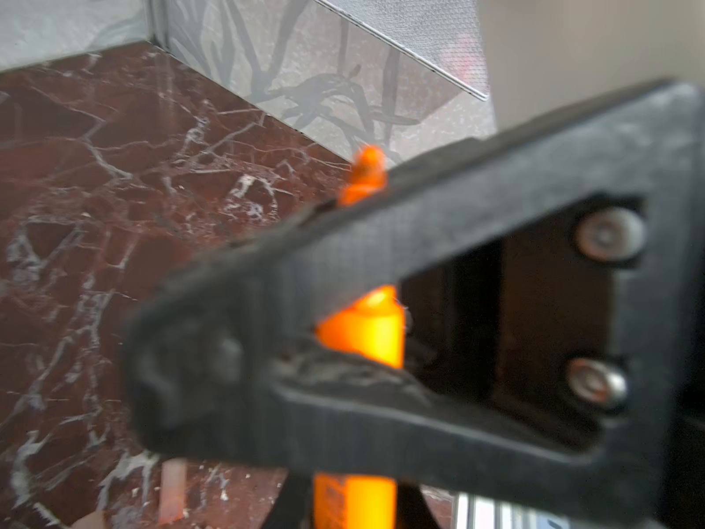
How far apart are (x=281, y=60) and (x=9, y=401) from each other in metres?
0.583

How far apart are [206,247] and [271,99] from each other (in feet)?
1.324

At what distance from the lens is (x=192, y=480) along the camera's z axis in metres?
0.228

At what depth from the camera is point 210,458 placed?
0.134 feet

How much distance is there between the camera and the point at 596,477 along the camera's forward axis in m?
0.052

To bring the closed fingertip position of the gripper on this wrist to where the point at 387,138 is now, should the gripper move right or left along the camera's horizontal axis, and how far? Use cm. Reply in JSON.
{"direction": "right", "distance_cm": 7.1}

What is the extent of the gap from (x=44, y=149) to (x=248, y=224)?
241 mm

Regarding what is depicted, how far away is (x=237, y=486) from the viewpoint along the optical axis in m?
0.237

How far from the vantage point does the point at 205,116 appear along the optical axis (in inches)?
19.01

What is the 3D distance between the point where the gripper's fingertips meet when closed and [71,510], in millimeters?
240

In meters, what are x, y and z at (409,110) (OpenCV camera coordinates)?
(0.104, -0.262, 0.542)

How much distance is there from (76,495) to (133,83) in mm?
514

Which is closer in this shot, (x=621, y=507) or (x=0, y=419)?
(x=621, y=507)

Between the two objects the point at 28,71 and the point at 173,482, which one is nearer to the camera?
the point at 173,482

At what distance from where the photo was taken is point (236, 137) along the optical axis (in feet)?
1.577

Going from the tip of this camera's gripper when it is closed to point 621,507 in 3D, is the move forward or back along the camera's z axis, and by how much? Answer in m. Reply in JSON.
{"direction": "back", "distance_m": 0.040}

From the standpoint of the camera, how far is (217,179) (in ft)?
1.361

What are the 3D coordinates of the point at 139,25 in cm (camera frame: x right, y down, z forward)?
(-40.6, -42.5, 56.0)

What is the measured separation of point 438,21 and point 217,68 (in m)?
0.447

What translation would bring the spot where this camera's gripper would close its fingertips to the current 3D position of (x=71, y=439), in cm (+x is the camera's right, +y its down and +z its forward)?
(-20.7, 7.0, 12.5)

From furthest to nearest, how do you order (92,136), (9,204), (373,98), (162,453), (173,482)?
(373,98) > (92,136) > (9,204) > (173,482) > (162,453)

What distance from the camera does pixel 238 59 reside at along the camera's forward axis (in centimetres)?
58.6

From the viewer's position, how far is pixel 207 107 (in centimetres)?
49.9

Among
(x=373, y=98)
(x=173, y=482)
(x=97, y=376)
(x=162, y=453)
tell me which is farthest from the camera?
(x=373, y=98)

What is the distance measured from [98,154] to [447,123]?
52.8cm

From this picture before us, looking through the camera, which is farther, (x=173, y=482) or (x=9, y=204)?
(x=9, y=204)

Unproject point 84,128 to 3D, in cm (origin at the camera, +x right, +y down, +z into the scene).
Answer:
(-34.8, -16.4, 38.2)
